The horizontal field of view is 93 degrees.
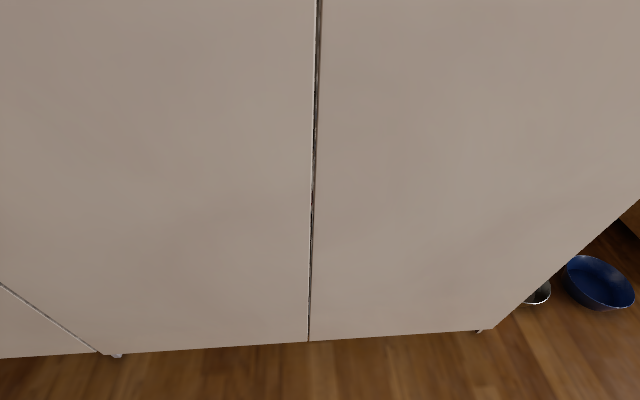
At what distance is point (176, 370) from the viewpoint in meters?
0.725

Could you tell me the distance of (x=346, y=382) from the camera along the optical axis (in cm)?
72.1

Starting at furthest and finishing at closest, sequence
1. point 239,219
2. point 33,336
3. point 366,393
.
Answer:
point 366,393 → point 33,336 → point 239,219

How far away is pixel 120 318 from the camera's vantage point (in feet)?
1.798

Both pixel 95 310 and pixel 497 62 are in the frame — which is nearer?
pixel 497 62

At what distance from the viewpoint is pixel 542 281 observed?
57.4 centimetres

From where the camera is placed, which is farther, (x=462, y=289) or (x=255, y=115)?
(x=462, y=289)

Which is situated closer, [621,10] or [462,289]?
[621,10]

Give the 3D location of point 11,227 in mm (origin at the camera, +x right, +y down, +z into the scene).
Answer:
(-364, 32, 360)

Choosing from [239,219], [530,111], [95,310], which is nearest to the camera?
[530,111]

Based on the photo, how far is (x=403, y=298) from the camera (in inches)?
22.83

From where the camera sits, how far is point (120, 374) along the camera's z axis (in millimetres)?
714

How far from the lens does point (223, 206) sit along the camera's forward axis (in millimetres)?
362

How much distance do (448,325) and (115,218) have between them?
689 mm

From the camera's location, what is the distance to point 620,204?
0.421m

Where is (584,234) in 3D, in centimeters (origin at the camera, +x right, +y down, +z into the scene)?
(40.6, 5.3, 46.8)

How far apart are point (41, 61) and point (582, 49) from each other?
0.438 meters

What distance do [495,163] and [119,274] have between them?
52.6 centimetres

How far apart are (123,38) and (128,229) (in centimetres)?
23.7

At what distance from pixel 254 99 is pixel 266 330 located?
1.706 feet

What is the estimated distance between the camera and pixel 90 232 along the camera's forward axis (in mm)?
377

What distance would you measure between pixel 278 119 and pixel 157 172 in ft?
0.469

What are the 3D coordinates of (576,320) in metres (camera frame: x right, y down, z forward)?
(0.715, 0.336, 0.850)
